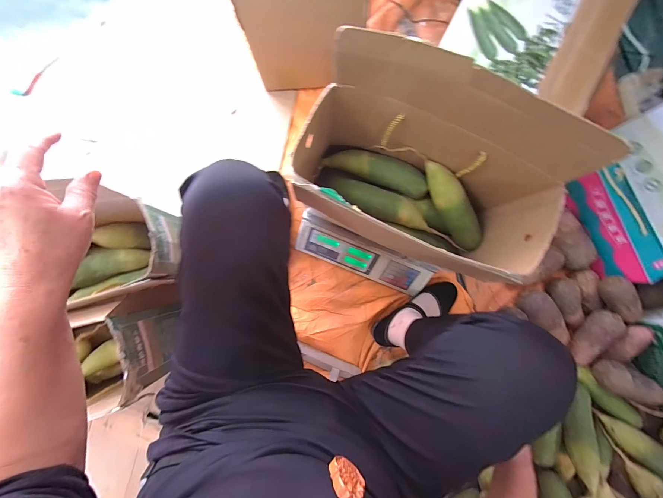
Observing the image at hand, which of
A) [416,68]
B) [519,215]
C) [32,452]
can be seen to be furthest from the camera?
[519,215]

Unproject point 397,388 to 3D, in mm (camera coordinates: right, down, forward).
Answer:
(92, 194, 391)

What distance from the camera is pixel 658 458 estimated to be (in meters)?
0.63

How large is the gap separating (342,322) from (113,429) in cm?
61.7

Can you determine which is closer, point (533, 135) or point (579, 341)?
point (533, 135)

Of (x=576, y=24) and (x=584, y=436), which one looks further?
(x=584, y=436)

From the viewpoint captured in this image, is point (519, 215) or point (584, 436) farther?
point (584, 436)

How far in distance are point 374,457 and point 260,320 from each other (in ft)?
0.69

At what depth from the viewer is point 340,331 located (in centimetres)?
69.9

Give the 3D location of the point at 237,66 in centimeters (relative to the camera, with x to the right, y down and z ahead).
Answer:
(-25.6, -49.7, 76.8)

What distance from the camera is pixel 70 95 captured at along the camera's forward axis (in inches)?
29.93

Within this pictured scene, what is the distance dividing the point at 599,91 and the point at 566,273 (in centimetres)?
50.9

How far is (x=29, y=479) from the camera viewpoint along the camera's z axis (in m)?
0.22

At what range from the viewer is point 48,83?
753 mm

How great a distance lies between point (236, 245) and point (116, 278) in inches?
18.91

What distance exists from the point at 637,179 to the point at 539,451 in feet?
2.18

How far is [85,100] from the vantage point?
2.500 feet

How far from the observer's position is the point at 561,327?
2.243ft

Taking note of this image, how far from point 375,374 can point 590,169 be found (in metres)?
0.39

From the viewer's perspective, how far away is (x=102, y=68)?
76.0 cm

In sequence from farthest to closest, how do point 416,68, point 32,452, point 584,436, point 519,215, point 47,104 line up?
point 47,104 > point 584,436 > point 519,215 > point 416,68 > point 32,452

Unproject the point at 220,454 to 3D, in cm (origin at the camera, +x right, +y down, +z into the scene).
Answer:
(-11.2, 20.8, 28.5)

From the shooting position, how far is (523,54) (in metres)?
0.50
